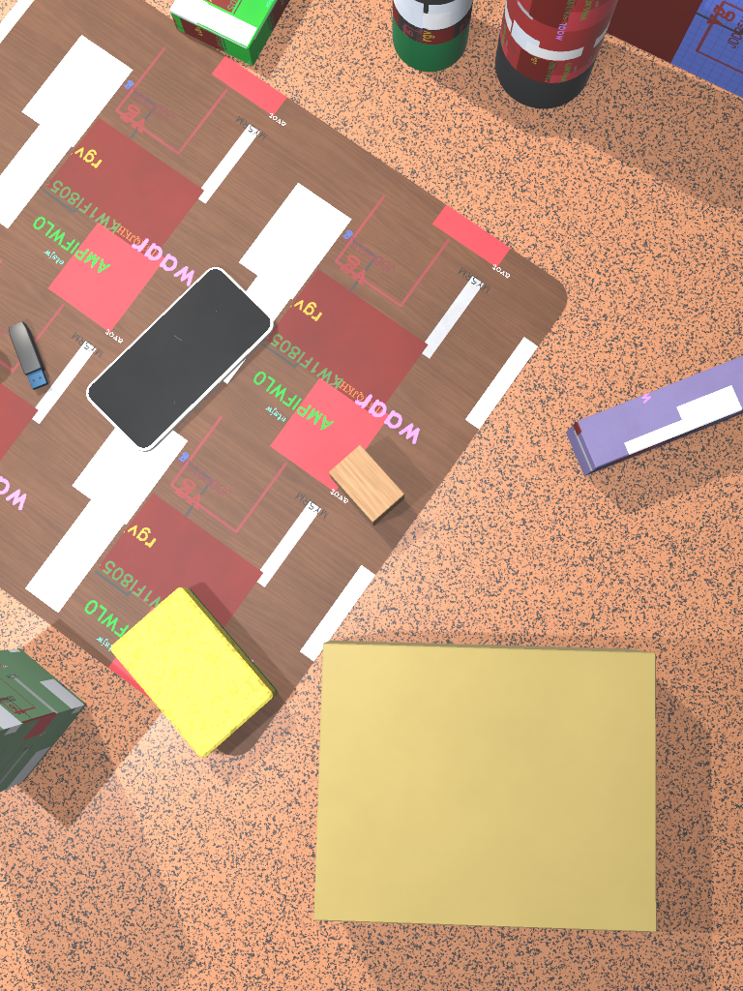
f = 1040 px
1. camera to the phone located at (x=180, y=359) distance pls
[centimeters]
78.7
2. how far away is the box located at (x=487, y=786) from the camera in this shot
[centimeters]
67.8
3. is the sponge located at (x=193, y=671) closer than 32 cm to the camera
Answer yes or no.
No
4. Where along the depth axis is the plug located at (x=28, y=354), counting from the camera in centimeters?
78.7
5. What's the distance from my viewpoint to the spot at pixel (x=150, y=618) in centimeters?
74.1
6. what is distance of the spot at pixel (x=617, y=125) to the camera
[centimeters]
81.1
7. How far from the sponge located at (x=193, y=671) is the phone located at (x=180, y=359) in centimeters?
23.4
